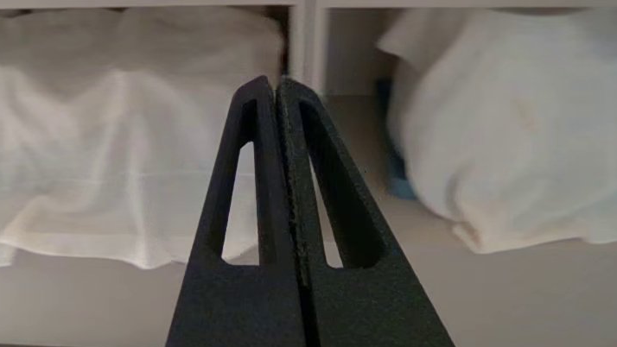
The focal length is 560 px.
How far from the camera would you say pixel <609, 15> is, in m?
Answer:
approx. 0.720 meters
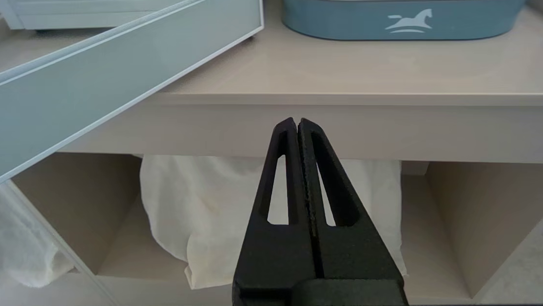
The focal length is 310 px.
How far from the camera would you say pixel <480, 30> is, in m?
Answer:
approx. 0.402 meters
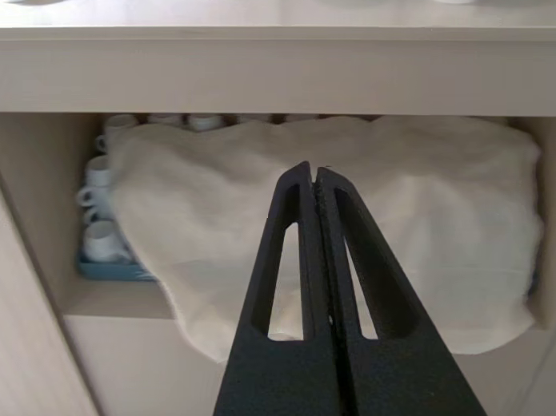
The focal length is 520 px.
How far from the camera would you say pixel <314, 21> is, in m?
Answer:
approx. 0.552 meters
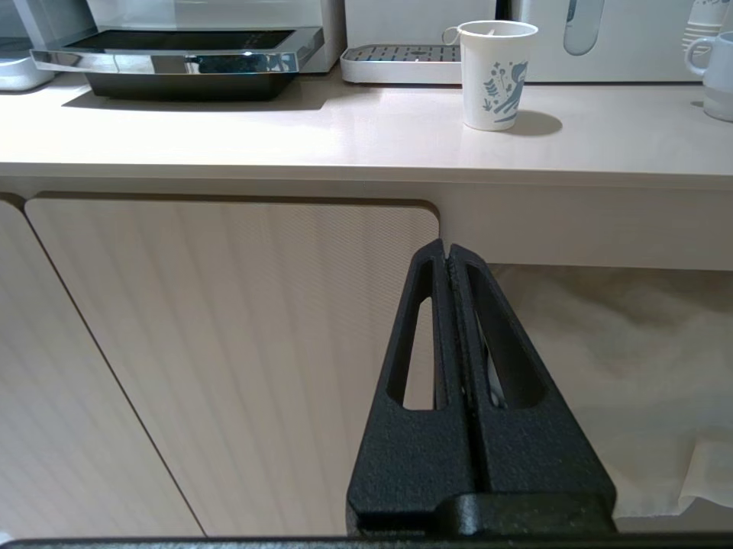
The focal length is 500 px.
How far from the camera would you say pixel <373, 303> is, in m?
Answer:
approx. 0.526 meters
